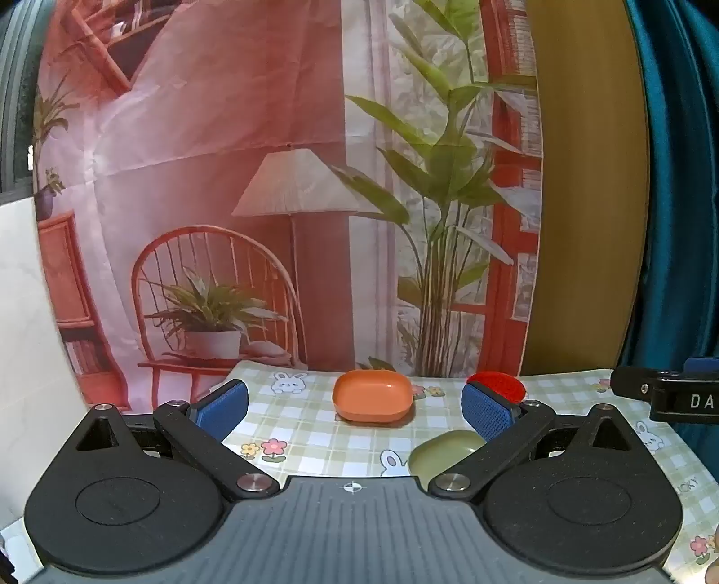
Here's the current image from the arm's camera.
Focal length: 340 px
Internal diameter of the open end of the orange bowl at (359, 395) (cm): 14.3
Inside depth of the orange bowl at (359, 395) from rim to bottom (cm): 2.6
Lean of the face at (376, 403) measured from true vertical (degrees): 88
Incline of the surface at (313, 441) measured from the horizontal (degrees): 0
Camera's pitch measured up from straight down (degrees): 72
